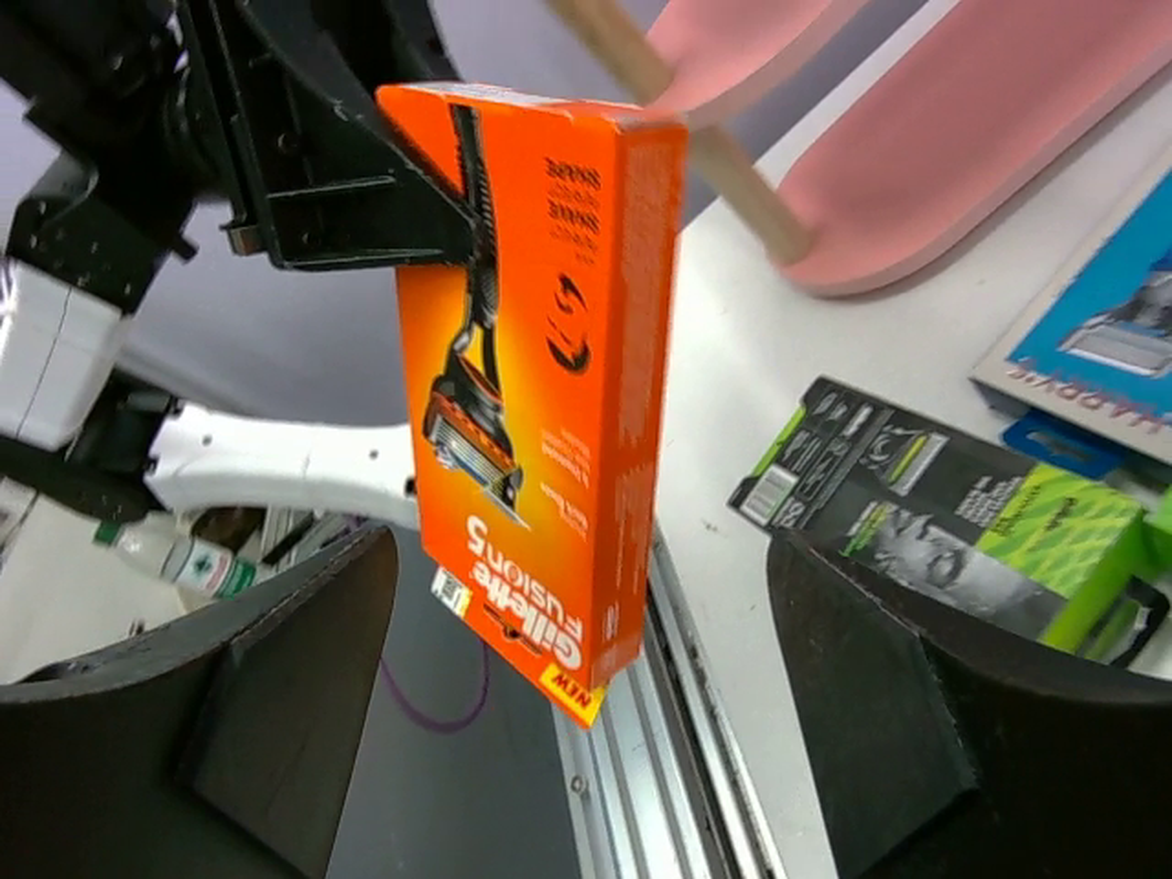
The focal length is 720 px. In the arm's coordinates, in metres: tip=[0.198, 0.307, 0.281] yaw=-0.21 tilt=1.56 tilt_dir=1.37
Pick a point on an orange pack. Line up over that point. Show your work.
Orange pack: at (535, 343)
Spot straight below the gripper: (1021, 787)
Error right in the picture ≈ -0.013 m
Error up in the picture ≈ 0.065 m
Picture right, in the arm's axes = (cos(yaw), sin(yaw)) = (cos(-0.21), sin(-0.21)) = (0.978, -0.208)
Picture up, in the arm's axes = (-sin(yaw), cos(yaw)) = (0.208, 0.978)
Move = error right × picture right + error up × picture up = -0.013 × (0.978, -0.208) + 0.065 × (0.208, 0.978) = (0.001, 0.066) m
New position = tip + move = (0.198, 0.307) + (0.001, 0.066) = (0.199, 0.373) m
Length of the move = √(0.001² + 0.066²) = 0.066 m
Already lined up (within 0.02 m)? 0.066 ≥ 0.02, so no
